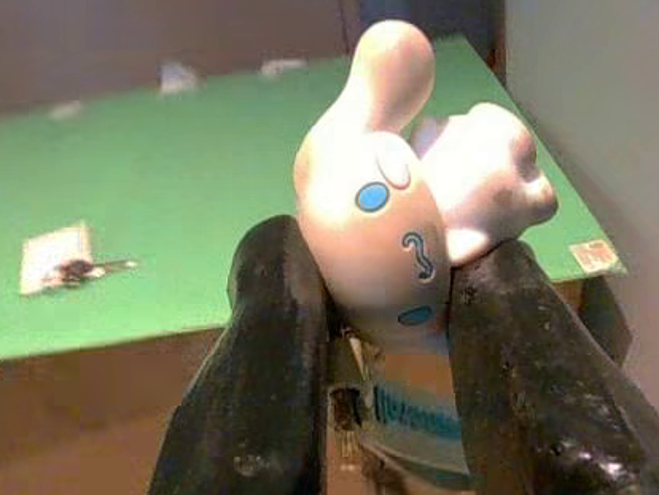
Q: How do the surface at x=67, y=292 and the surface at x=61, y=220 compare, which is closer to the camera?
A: The surface at x=67, y=292
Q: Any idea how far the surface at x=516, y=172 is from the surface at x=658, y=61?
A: 0.288 m
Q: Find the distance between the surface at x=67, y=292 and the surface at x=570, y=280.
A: 0.326 m
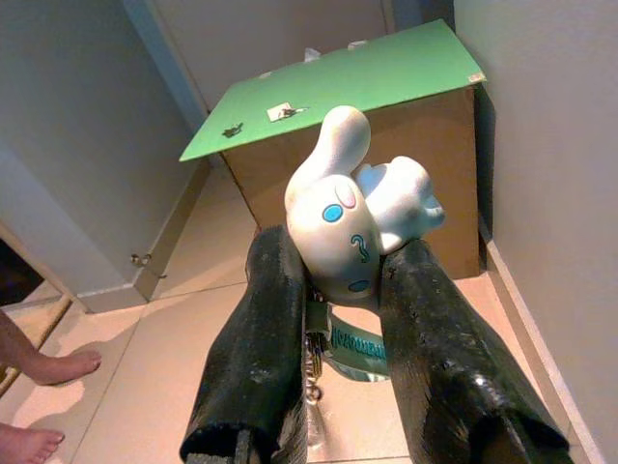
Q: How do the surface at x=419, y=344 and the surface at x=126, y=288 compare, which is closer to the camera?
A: The surface at x=419, y=344
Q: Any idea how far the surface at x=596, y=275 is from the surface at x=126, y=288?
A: 1.198 m
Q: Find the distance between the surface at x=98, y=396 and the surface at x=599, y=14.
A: 1.244 m
